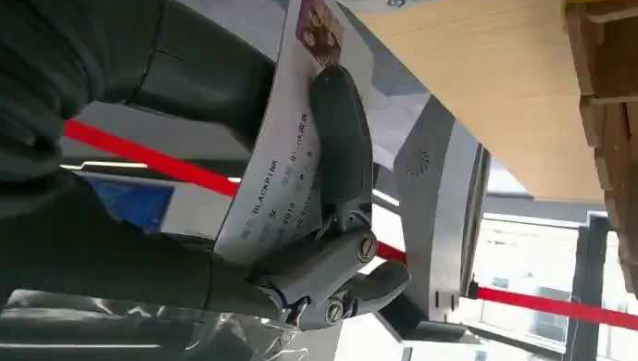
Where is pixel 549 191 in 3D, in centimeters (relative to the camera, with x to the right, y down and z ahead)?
(29.2, 1.4, 48.9)

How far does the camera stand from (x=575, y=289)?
2.87 metres

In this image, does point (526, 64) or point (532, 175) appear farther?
point (532, 175)

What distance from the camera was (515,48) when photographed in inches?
9.59

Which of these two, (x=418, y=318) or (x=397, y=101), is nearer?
(x=418, y=318)

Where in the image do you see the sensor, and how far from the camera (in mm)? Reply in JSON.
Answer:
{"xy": [442, 221], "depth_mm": 1210}

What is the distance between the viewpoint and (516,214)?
304.1cm

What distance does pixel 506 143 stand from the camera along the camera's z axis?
387 millimetres

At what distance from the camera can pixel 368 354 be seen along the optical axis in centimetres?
316.2

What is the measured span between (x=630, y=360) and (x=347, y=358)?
6.335ft

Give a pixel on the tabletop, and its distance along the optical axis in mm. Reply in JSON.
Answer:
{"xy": [502, 81], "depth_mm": 284}

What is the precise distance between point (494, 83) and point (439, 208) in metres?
0.95

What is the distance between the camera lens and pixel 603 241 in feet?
9.34

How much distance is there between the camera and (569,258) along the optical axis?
3.00m

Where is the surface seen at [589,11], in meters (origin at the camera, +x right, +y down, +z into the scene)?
(0.081, -0.051, 0.113)

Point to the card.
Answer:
[289, 138]

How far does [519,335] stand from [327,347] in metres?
1.51

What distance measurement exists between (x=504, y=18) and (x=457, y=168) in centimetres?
112.6

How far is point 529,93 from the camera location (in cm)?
29.0

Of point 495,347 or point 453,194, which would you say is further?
point 495,347
